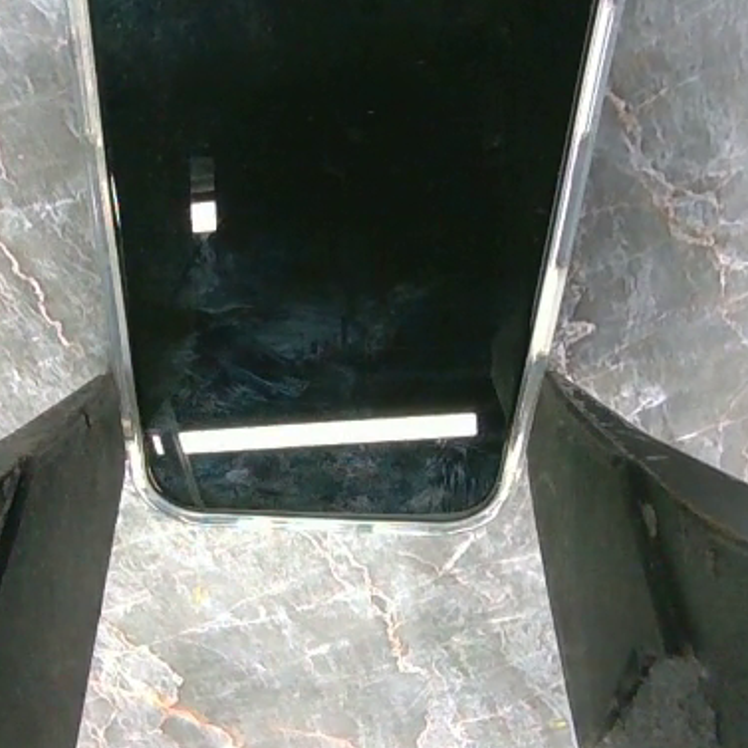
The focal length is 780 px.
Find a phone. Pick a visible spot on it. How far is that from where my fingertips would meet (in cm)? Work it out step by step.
Where the fingertips would meet: pixel (330, 393), depth ≈ 14.9 cm
Phone: pixel (352, 14), depth ≈ 11.0 cm
Forward = object depth - fingertip depth = 11.0 - 14.9 = -3.9 cm
Right of the fingertips ≈ 0.4 cm
Down from the fingertips ≈ -5.9 cm
Total distance = √(forward² + right² + down²) = √((-3.9)² + 0.4² + (-5.9)²) = 7.1 cm
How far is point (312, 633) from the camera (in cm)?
19.4
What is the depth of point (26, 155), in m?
0.126
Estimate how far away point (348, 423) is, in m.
0.144
